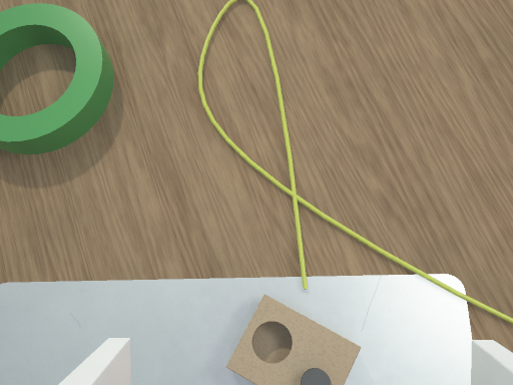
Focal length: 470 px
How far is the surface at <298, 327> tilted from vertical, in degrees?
90
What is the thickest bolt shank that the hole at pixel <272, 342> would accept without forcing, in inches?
0.9
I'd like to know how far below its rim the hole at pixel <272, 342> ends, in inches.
0.5
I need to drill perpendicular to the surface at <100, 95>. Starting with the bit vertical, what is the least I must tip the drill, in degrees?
90
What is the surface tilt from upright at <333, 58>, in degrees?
90
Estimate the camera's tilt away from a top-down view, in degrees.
18
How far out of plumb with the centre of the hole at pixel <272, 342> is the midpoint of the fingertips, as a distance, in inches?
0.6
